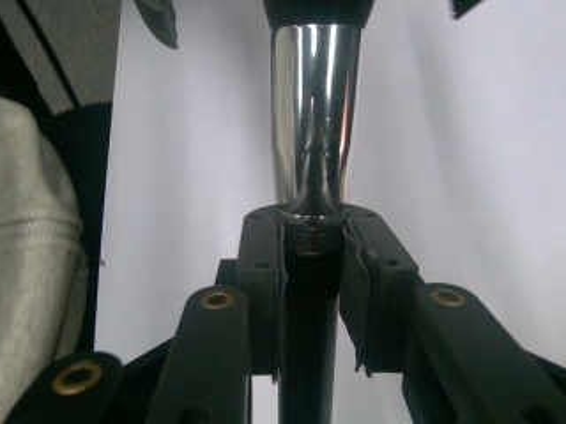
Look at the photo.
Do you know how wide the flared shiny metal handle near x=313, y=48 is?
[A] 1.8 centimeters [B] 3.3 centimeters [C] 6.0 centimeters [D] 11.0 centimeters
[A] 1.8 centimeters
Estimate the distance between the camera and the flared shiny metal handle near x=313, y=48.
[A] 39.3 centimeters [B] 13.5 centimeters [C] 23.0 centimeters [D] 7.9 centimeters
[D] 7.9 centimeters
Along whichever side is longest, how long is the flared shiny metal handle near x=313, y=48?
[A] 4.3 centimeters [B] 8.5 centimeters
[A] 4.3 centimeters
